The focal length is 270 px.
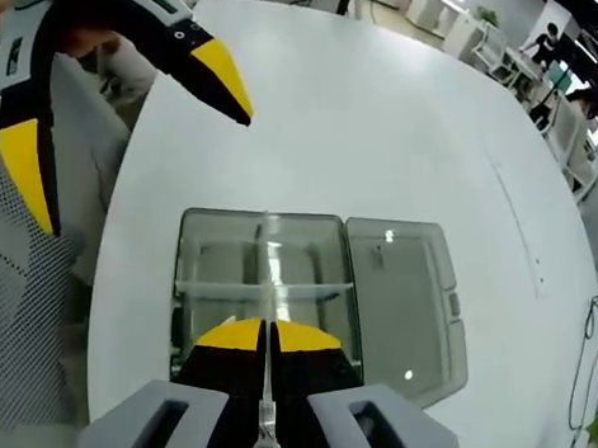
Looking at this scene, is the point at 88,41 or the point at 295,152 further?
the point at 295,152

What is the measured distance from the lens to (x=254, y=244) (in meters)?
0.223

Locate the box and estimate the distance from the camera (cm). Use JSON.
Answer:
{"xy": [179, 295], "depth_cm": 14.9}

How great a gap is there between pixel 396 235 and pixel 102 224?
28.0 cm

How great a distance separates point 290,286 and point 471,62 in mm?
3912

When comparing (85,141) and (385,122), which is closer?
(85,141)

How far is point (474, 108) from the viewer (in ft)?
1.622

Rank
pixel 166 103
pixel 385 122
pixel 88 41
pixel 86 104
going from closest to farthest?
pixel 88 41, pixel 86 104, pixel 166 103, pixel 385 122

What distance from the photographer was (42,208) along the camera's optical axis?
0.234ft

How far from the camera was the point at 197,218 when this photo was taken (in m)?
0.176

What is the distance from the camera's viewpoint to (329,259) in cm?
21.5

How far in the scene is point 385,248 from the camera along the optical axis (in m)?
0.223

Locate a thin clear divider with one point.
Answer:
(269, 259)

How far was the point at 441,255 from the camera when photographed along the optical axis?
0.234 m

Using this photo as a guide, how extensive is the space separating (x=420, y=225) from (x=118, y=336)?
0.278 meters

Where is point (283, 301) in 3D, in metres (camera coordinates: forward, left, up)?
(0.208, 0.011, -0.062)

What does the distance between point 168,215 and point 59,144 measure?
126 millimetres

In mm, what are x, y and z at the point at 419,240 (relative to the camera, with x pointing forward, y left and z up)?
(237, -114, -17)

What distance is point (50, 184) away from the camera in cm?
7.7
